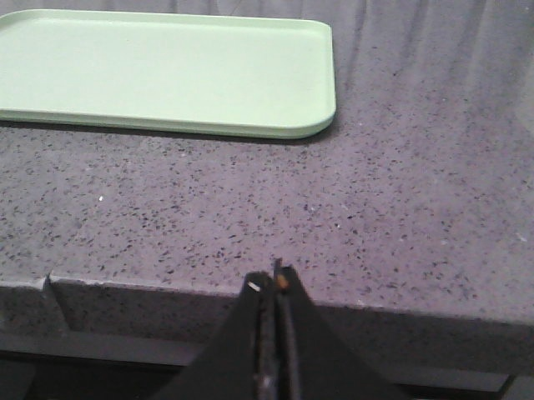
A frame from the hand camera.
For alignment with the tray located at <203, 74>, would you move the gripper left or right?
left
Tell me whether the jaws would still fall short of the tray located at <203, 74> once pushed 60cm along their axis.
Nope
